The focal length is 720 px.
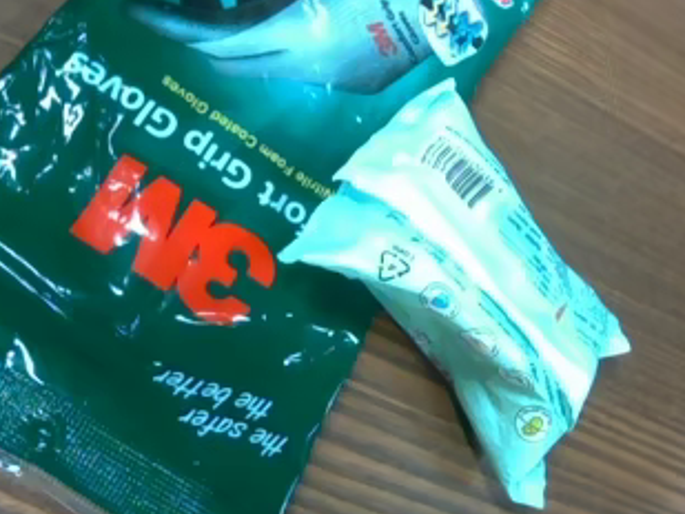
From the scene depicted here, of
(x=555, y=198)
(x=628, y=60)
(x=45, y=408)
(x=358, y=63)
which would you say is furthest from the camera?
(x=628, y=60)

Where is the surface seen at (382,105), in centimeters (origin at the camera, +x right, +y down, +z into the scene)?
(1.4, -5.2, 24.9)

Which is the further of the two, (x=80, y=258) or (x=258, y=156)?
(x=258, y=156)

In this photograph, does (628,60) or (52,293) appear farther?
(628,60)

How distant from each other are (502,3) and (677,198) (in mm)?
121

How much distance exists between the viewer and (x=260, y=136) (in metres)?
0.228

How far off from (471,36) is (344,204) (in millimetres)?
101

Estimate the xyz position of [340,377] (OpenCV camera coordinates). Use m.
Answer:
(-0.001, 0.038, 0.229)

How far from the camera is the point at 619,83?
327 mm

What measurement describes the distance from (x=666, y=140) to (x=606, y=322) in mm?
121

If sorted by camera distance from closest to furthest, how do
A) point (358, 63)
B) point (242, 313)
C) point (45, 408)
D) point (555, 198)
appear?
point (45, 408), point (242, 313), point (358, 63), point (555, 198)

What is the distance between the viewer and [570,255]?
0.957ft

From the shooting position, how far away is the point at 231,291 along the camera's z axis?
0.217 m

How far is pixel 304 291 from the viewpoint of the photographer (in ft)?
0.740

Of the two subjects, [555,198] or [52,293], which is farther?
[555,198]

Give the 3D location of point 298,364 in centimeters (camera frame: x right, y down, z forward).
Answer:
(-1.4, 3.3, 22.1)

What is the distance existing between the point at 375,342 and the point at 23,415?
11.3cm

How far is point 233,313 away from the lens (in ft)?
0.709

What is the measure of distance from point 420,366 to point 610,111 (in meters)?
0.153

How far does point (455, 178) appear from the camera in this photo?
0.731 feet

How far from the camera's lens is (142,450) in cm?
20.4

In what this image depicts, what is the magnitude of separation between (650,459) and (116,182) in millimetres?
226

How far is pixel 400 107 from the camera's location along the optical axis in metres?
0.251
